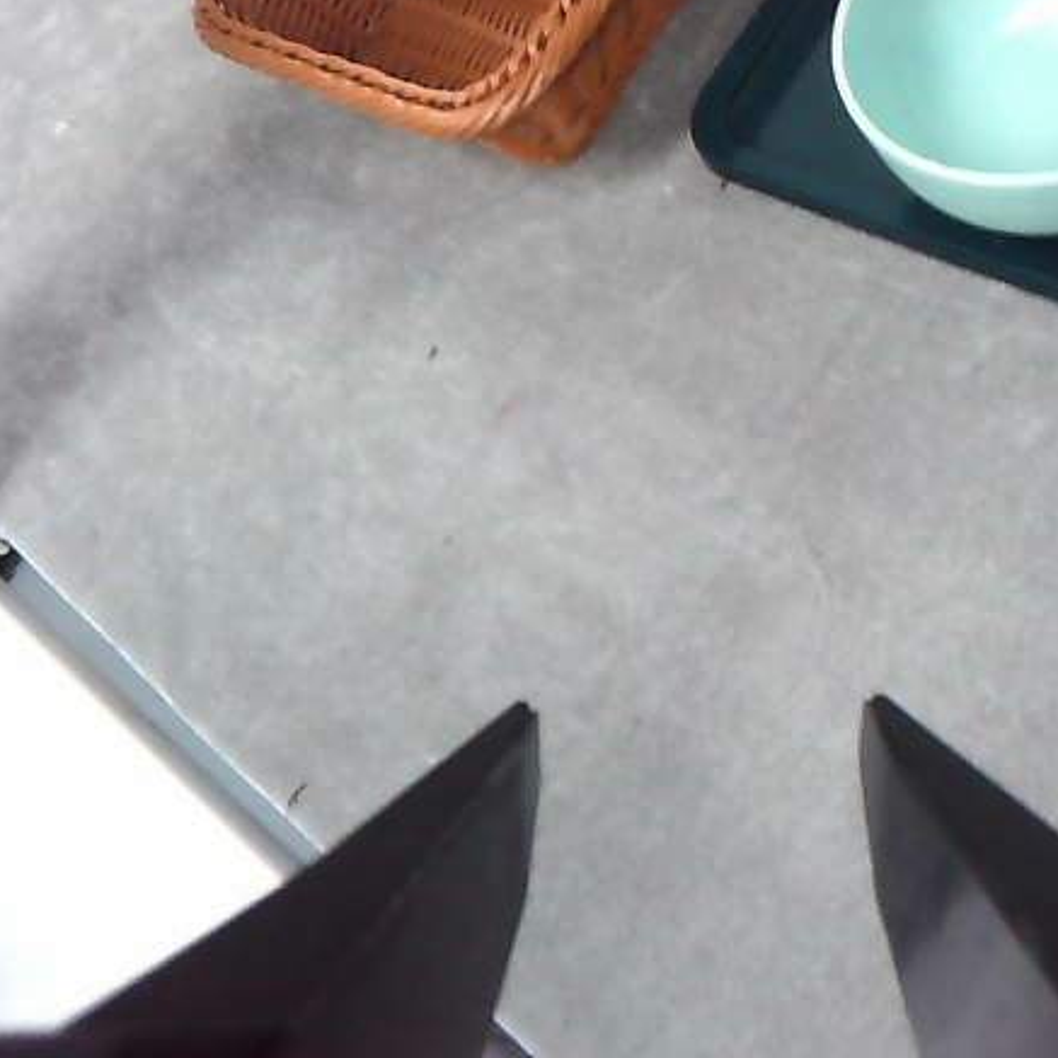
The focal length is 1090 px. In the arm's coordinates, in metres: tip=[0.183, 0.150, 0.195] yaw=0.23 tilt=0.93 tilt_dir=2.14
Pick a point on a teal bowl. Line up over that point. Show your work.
Teal bowl: pixel (1049, 59)
Where the gripper would land: (983, 912)
Error right in the image ≈ 0.052 m
Error up in the image ≈ 0.252 m
Image right, in the arm's axes = (cos(yaw), sin(yaw)) = (cos(0.23), sin(0.23)) = (0.974, 0.228)
Image up, in the arm's axes = (-sin(yaw), cos(yaw)) = (-0.228, 0.974)
Move = error right * image right + error up * image up = 0.052 * (0.974, 0.228) + 0.252 * (-0.228, 0.974) = (-0.007, 0.257) m
New position = tip + move = (0.183, 0.150) + (-0.007, 0.257) = (0.176, 0.407) m
Distance to move = sqrt((-0.007)^2 + 0.257^2) = 0.257 m
Already lined up (within 0.02 m)? 0.257 >= 0.02, so no
